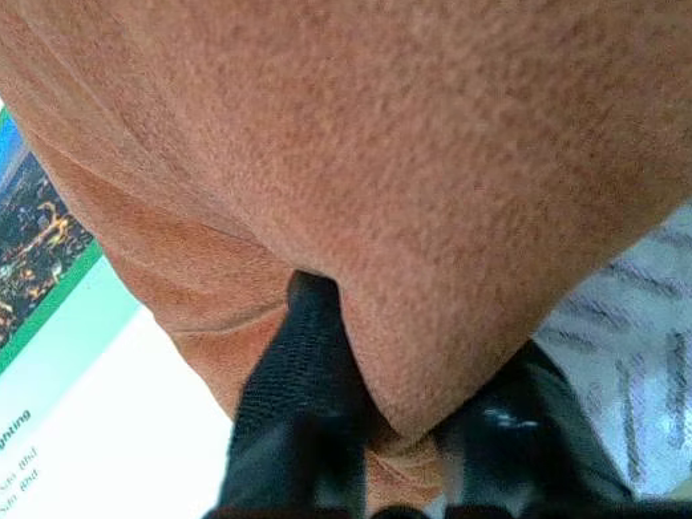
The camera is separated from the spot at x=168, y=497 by 0.186 meters.
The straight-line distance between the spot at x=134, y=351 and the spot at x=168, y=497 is 0.054 meters.
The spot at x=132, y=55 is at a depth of 0.069 meters.
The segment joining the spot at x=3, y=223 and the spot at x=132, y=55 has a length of 0.227 meters.
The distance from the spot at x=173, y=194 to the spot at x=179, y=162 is 0.031 meters.
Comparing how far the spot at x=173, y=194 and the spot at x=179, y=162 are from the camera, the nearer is the spot at x=179, y=162.
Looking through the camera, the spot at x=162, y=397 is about 0.196 meters away.
